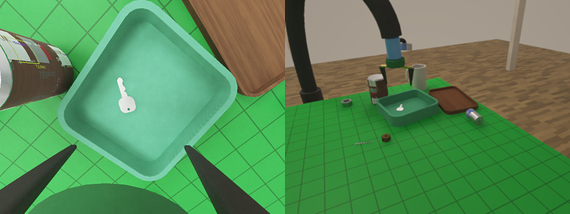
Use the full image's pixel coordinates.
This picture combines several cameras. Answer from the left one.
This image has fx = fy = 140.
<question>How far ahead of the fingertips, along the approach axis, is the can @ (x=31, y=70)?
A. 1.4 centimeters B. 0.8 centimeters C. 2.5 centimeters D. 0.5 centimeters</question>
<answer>C</answer>
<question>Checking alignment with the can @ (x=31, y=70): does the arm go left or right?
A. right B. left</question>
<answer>B</answer>
